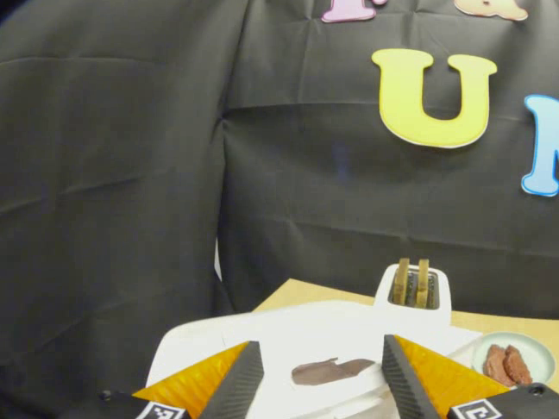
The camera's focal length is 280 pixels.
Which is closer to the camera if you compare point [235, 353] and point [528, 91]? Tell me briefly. In the comparison between point [235, 353] and point [528, 91], the closer to the camera is point [235, 353].
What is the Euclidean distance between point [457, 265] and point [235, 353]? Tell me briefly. The real-world distance between point [457, 265] and point [235, 353] is approximately 72.3 centimetres.
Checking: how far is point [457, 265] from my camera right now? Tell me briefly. The estimated depth of point [457, 265] from the camera is 62.8 centimetres.
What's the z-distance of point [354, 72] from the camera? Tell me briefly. Point [354, 72] lies at roughly 72.5 centimetres from the camera.
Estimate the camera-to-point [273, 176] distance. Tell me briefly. Point [273, 176] lies at roughly 88.3 centimetres from the camera.
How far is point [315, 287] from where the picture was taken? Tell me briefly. From the viewpoint of this photo, point [315, 287] is 77.7 centimetres away.
